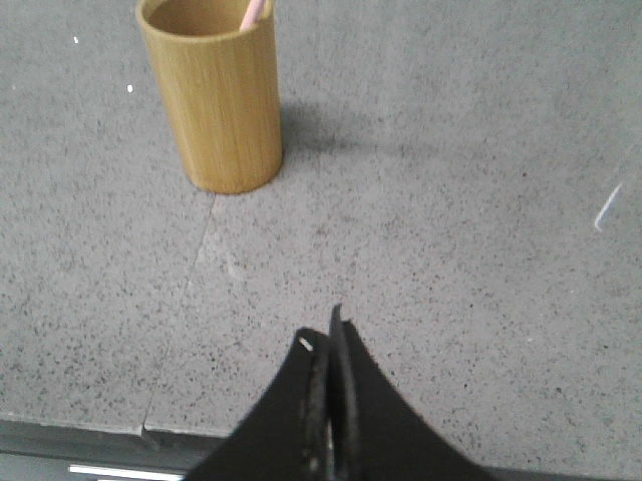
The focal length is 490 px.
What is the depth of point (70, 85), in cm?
46.3
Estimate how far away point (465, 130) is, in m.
0.42
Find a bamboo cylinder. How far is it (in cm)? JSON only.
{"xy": [215, 70], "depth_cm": 29.3}
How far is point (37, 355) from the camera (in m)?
0.30
